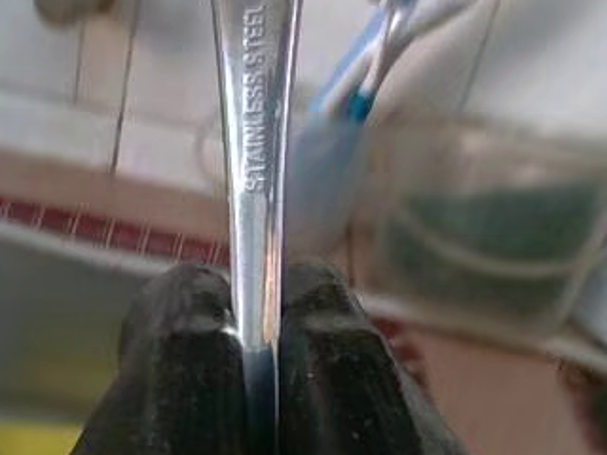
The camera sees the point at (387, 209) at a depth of 37.3 centimetres.
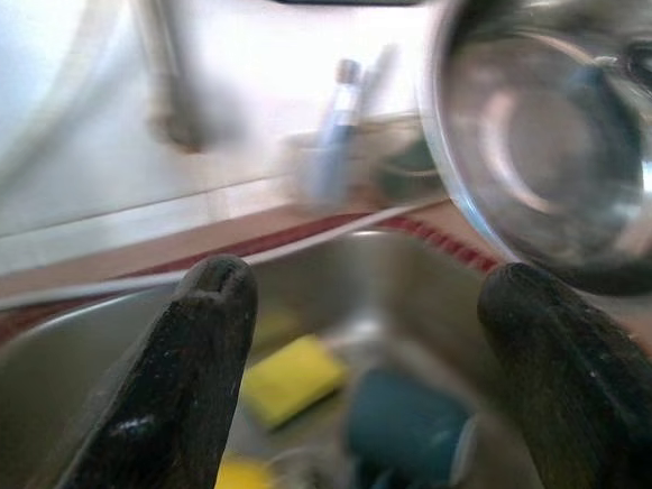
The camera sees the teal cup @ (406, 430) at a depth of 35.2 centimetres.
